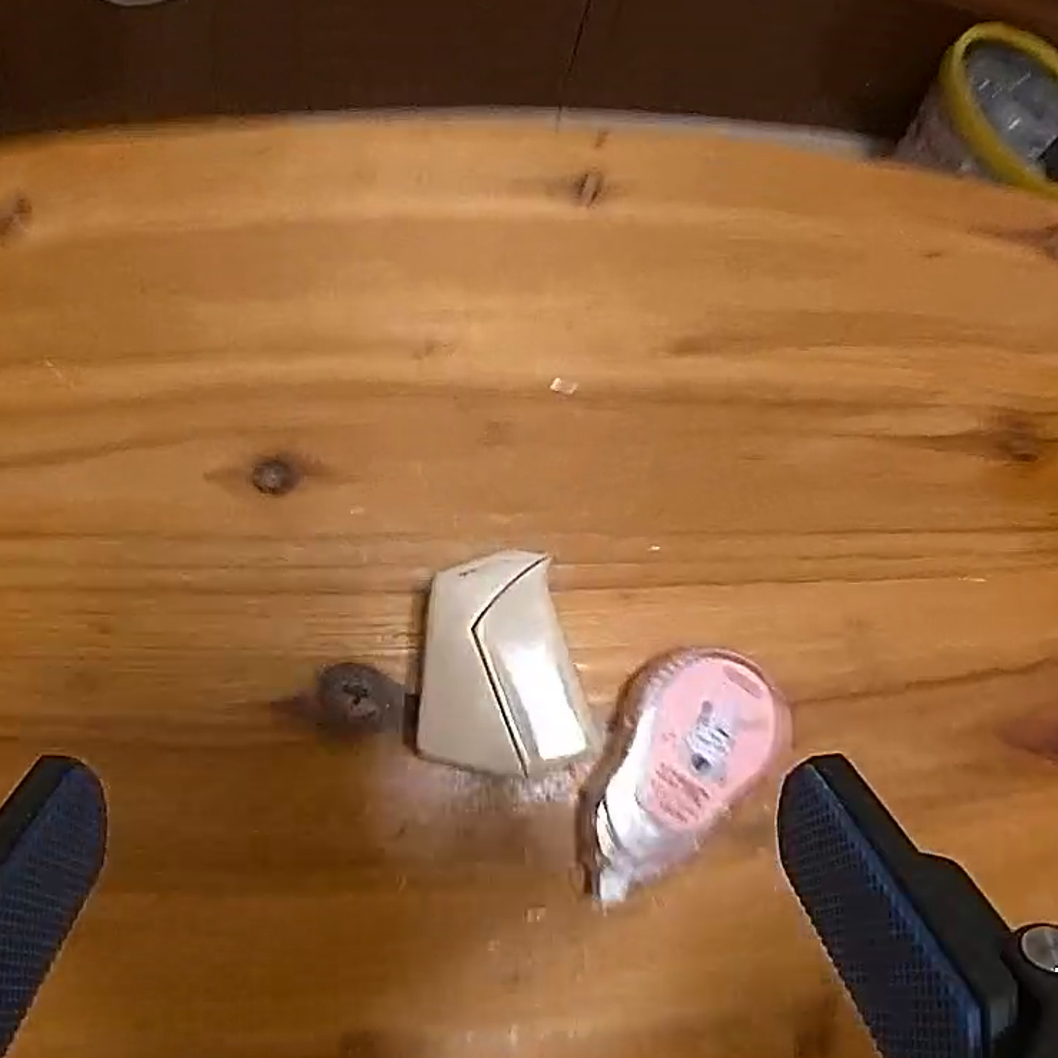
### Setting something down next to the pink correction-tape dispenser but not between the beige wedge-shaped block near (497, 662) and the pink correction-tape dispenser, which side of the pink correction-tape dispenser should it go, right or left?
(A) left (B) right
B

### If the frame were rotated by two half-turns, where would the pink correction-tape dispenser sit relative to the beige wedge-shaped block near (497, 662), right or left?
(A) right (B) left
A

